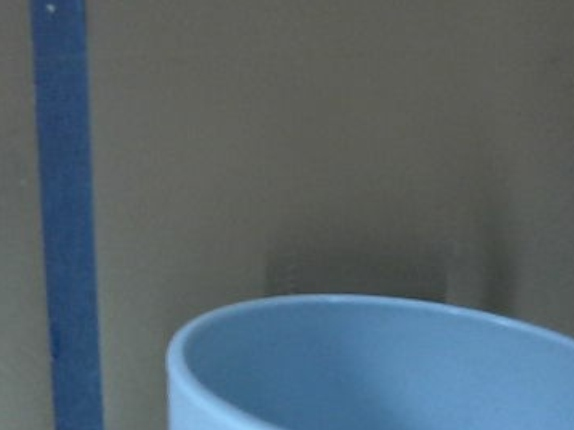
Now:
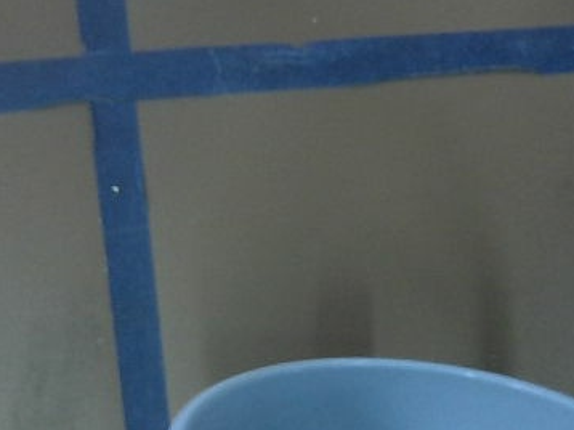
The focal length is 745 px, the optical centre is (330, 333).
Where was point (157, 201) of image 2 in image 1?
[98, 27]
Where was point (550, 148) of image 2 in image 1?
[539, 18]
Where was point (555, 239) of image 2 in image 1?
[534, 121]
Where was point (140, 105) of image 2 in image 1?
out of view
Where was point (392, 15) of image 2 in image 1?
out of view
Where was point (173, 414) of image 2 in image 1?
[101, 275]
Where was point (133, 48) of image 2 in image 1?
out of view
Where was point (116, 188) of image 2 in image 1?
[51, 7]
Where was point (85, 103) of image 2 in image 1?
out of view
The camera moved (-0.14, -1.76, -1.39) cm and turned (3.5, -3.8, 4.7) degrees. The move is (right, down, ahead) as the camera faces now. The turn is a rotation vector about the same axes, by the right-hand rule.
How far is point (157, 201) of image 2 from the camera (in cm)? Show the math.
Match in image 1: (98, 27)
Lens distortion: small
Corrected for the turn = (98, 27) rotated by (-3.5, 3.8, -4.7) degrees = (134, 101)
Disparity in y = 101 − 201 = -100 px
Pixels from centre = 101 − 333 = -232 px
Depth = (focal length × move down − pixels from centre × move ahead) ÷ disparity = (745 × (-1.76) − (-232) × (-1.39)) ÷ (-100) = (-1311.2 − 322.48) ÷ (-100) = -1633.68 ÷ (-100) = 16.3 cm
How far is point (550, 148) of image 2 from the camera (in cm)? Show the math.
Match in image 1: (539, 18)
Lens distortion: small
Corrected for the turn = (539, 18) rotated by (-3.5, 3.8, -4.7) degrees = (563, 47)
Disparity in y = 47 − 148 = -101 px
Pixels from centre = 47 − 333 = -286 px
Depth = (focal length × move down − pixels from centre × move ahead) ÷ disparity = (745 × (-1.76) − (-286) × (-1.39)) ÷ (-101) = (-1311.2 − 397.54) ÷ (-101) = -1708.74 ÷ (-101) = 16.9 cm
